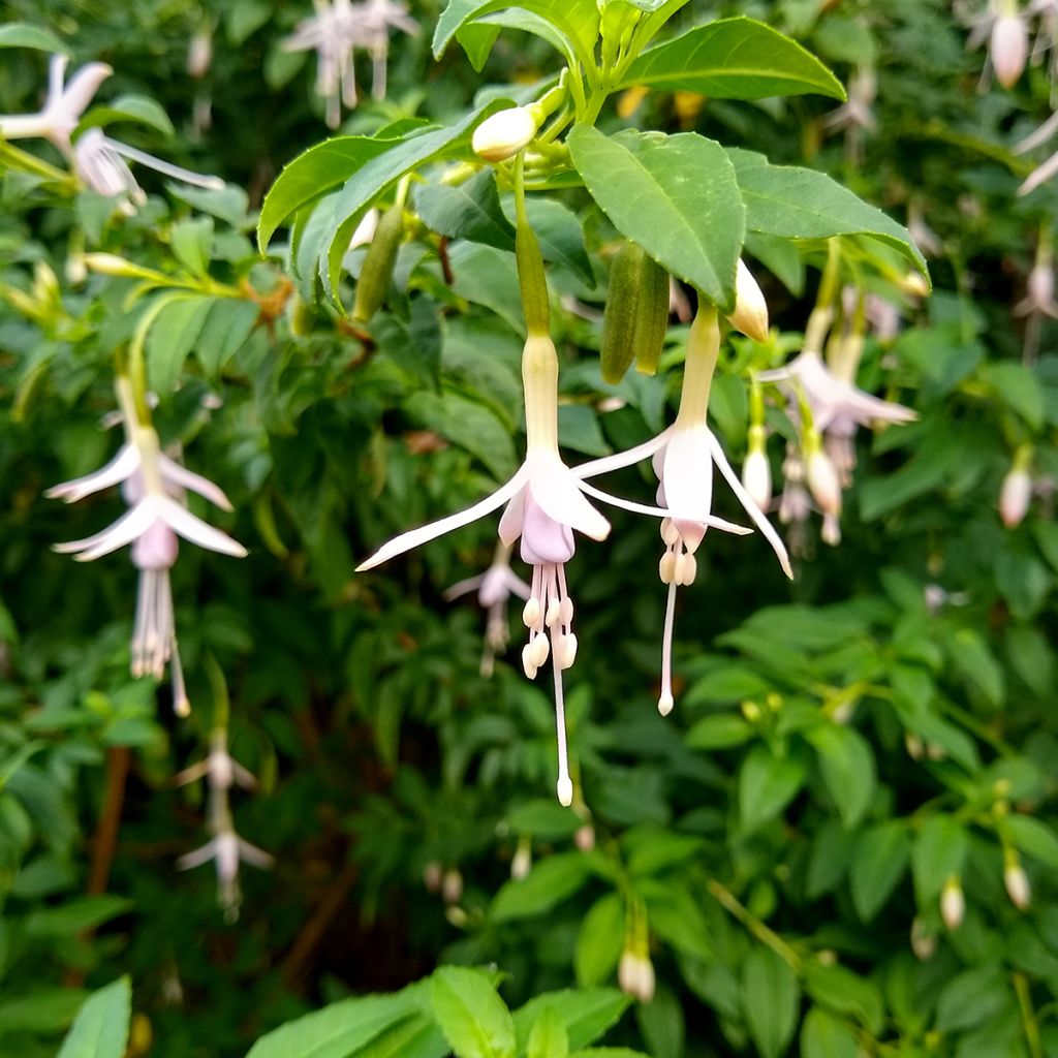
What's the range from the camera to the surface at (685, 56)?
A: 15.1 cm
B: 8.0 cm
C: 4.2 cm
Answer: A
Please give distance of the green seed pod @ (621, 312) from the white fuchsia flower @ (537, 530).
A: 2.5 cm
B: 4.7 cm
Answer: A
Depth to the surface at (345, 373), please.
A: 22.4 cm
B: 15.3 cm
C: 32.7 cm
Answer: A
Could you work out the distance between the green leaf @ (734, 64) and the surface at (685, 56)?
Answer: 0.5 cm
